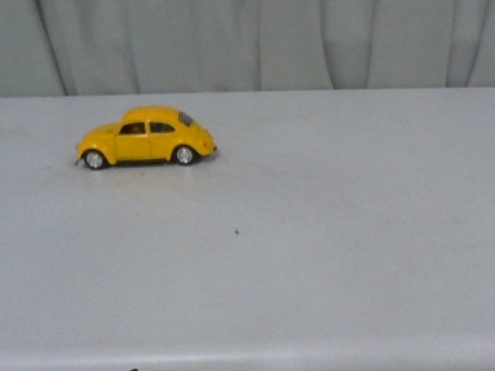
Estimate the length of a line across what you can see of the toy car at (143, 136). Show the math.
True size ≈ 11.2 cm
Edge pixels: (82, 140), (209, 133)
Size in the image = √((209 - 82)² + (140 - 133)²) = 127 px
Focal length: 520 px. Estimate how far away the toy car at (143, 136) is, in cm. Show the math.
Depth = focal length · true size / size in the image = 520 · 11.2 / 127 = 45.9 cm
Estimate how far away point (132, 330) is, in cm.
27.0
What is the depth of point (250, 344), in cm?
25.8
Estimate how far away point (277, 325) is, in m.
0.272
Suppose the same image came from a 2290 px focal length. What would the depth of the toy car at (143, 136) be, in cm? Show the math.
Depth = focal length · true size / size in the image = 2290 · 11.2 / 127 = 202.0 cm
